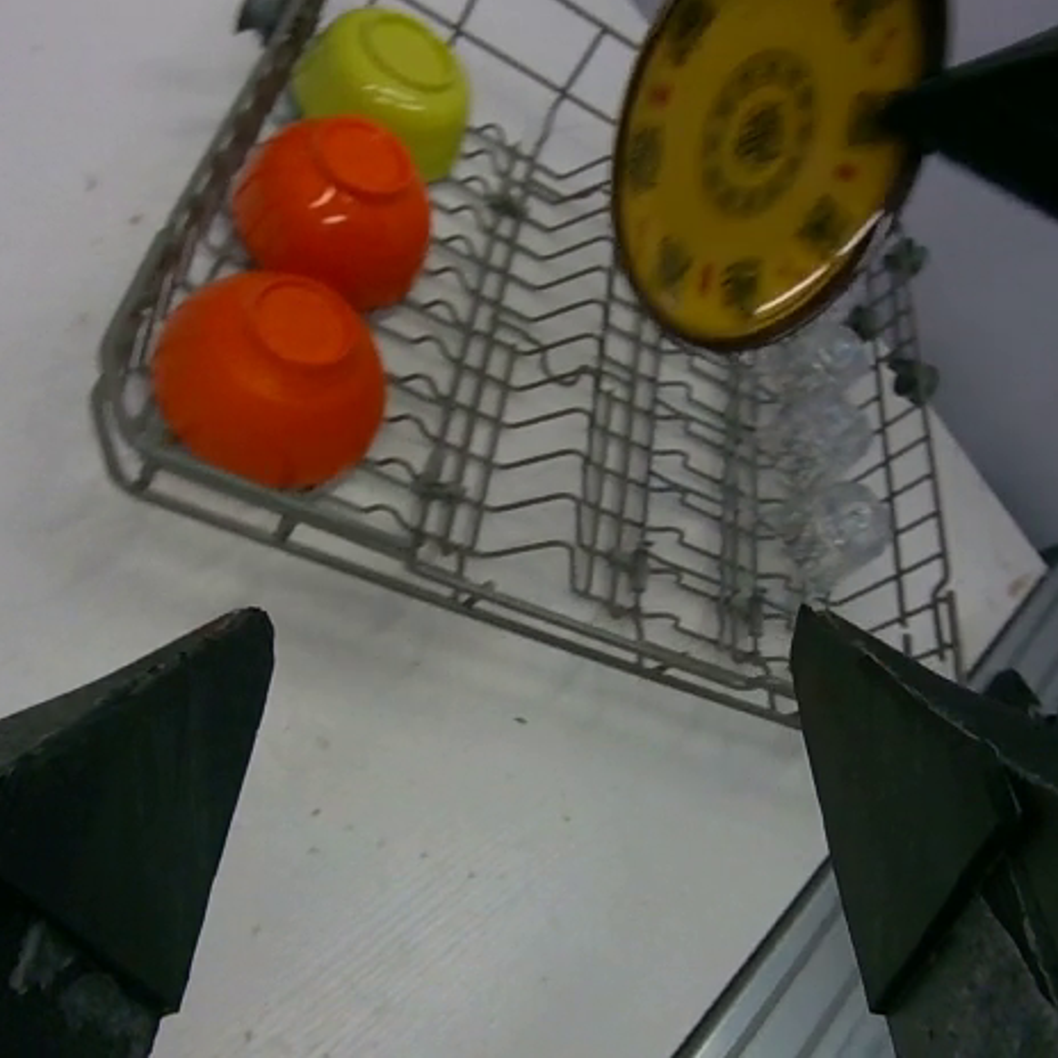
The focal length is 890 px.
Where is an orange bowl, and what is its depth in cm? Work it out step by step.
Location: (265, 363)
Endpoints: (161, 340), (382, 414)
Size in the image = √((382 − 161)² + (414 − 340)²) = 233 px
True size ≈ 10.2 cm
Distance = focal length × true size / size in the image = 890 × 10.2 / 233 = 39.0 cm
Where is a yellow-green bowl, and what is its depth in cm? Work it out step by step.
Location: (377, 64)
Endpoints: (314, 41), (466, 123)
Size in the image = √((466 − 314)² + (123 − 41)²) = 173 px
True size ≈ 9.8 cm
Distance = focal length × true size / size in the image = 890 × 9.8 / 173 = 50.4 cm
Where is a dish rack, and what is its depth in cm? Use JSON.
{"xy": [518, 489], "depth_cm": 50.1}
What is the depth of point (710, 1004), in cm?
42.9
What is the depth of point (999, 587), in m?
0.705
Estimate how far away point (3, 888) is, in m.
0.077
